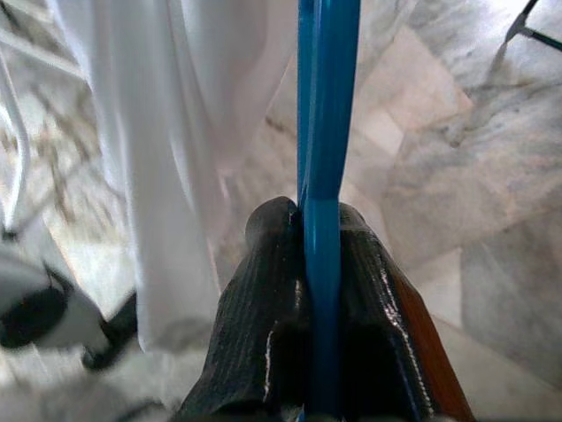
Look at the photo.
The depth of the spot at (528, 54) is 94.1 cm.
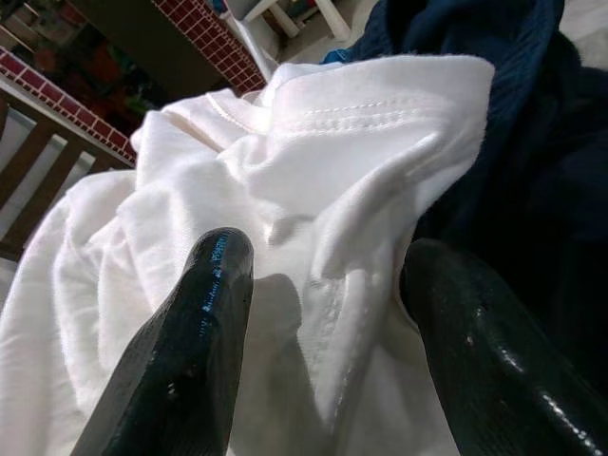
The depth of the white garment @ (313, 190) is 10.8 cm.
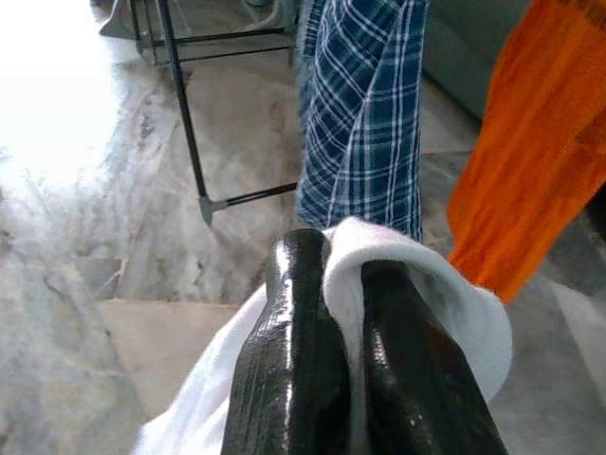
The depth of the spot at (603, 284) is 94.8 cm.
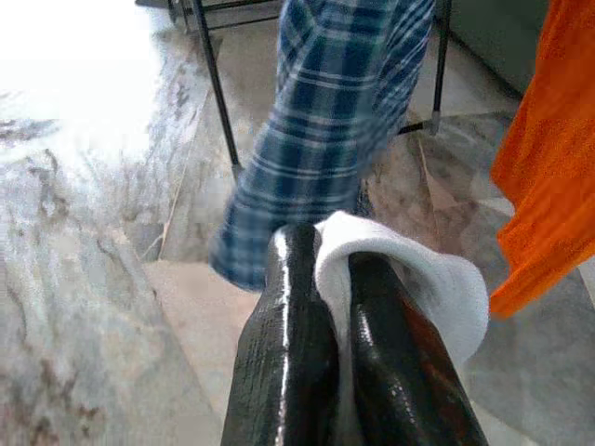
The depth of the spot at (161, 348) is 68.4 cm.
